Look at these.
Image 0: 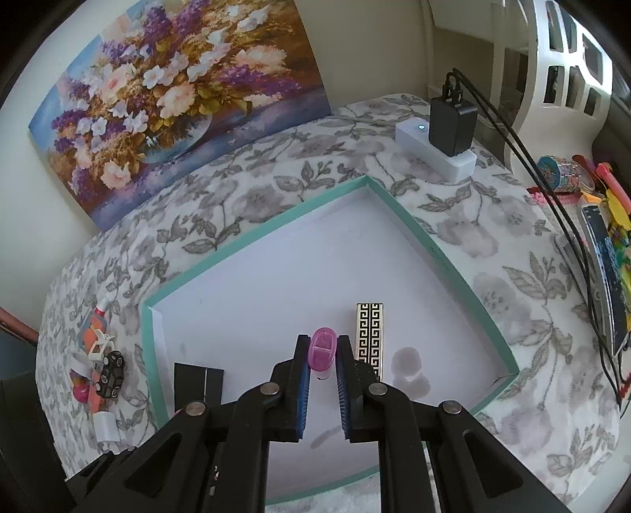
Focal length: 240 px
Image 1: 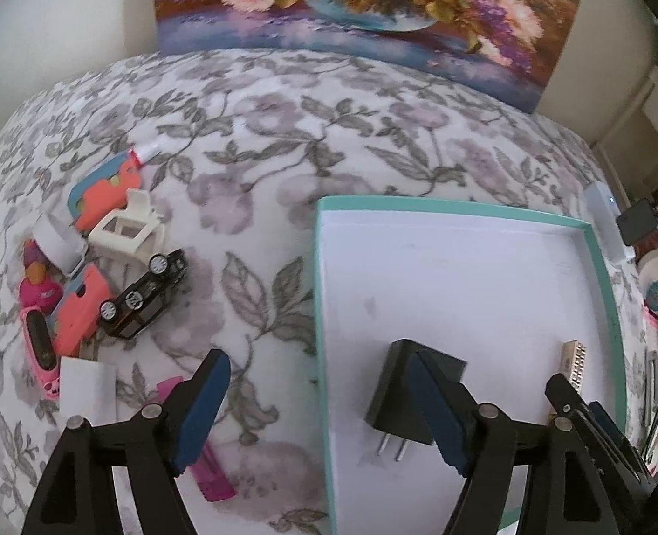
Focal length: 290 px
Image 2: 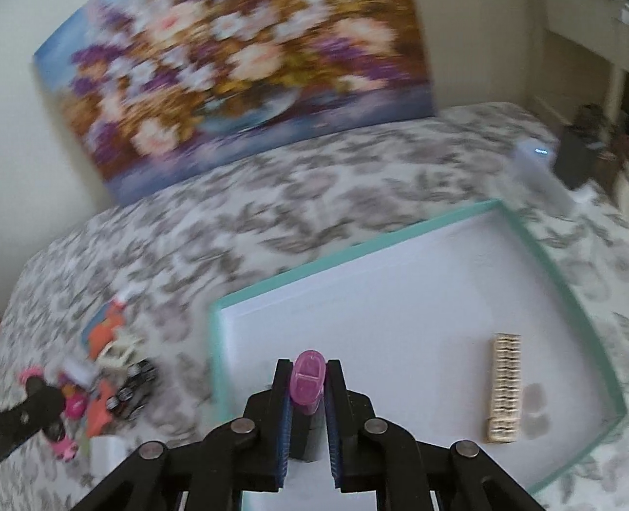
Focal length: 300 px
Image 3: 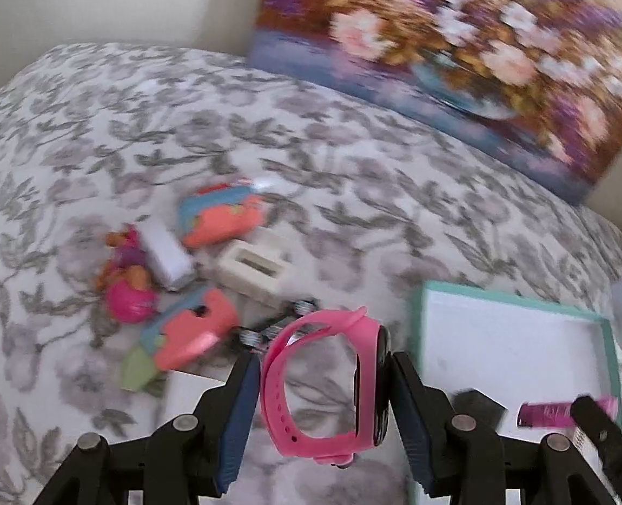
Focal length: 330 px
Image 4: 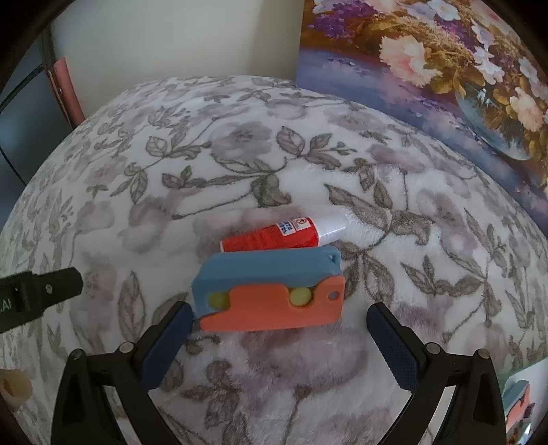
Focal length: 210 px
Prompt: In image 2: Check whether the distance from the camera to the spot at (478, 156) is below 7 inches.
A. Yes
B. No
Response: B.

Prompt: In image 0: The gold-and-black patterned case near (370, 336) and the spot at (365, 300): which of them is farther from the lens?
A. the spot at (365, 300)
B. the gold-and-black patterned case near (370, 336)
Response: A.

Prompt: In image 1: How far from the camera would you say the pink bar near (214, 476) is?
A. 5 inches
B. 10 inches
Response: A.

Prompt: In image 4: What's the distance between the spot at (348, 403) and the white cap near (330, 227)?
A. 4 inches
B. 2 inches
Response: A.

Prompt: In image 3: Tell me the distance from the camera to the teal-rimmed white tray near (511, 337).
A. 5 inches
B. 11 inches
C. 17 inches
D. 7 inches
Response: B.

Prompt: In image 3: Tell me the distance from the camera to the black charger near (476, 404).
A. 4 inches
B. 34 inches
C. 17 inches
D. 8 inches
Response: D.

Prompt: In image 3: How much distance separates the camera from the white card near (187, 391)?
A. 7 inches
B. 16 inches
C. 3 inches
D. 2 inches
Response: A.

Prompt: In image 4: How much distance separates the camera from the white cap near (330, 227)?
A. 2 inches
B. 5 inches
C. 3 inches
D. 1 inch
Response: B.

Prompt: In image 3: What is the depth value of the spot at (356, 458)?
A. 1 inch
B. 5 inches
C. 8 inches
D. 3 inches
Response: C.

